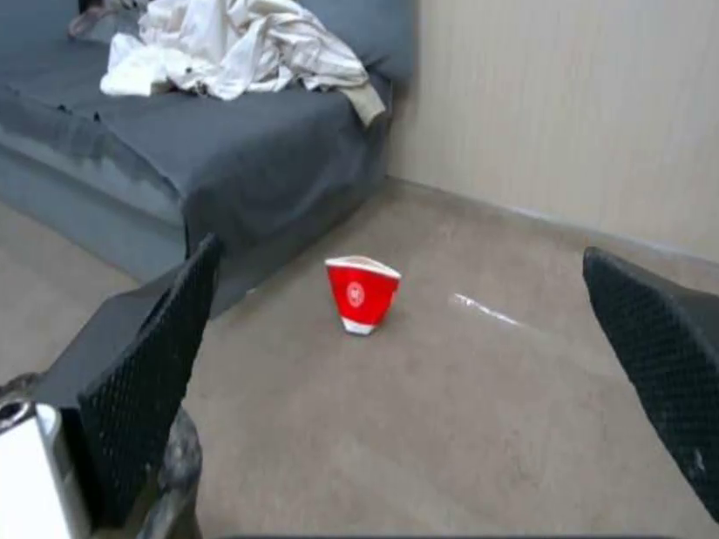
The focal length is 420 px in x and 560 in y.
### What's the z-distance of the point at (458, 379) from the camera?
About 76.7 cm.

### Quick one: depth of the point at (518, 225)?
118.3 cm or so.

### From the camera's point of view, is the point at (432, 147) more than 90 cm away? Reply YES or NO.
YES

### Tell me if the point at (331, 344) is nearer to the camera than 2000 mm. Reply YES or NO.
YES

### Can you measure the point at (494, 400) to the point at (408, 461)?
Estimated: 18.7 cm.

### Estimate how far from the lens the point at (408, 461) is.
Maybe 64.4 cm.

